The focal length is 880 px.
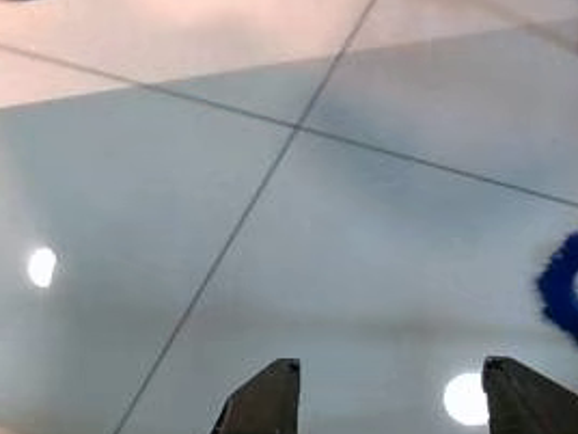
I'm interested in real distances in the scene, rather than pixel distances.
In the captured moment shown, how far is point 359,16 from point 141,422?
636 mm

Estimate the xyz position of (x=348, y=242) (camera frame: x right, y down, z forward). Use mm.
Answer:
(66, 30, 950)

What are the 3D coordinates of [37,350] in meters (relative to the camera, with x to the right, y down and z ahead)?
(-0.257, 0.138, 0.885)

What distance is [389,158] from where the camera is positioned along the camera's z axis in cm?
102.4

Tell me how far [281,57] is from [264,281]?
353 mm

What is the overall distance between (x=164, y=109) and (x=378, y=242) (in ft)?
1.09

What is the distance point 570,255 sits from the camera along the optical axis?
35.98 inches

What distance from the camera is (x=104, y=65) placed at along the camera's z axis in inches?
45.15

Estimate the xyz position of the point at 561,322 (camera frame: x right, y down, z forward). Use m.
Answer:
(0.279, 0.109, 0.871)

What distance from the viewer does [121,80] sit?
1126 millimetres

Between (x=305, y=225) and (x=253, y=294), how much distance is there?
4.16 inches

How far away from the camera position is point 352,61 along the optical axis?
1133 millimetres

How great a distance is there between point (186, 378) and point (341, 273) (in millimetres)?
200

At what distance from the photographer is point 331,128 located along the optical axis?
3.478 feet

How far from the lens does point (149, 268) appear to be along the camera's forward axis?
942mm

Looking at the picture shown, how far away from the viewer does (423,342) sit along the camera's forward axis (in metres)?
0.87

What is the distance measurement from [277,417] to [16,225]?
0.94 meters

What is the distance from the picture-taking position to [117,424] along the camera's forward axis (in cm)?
83.2
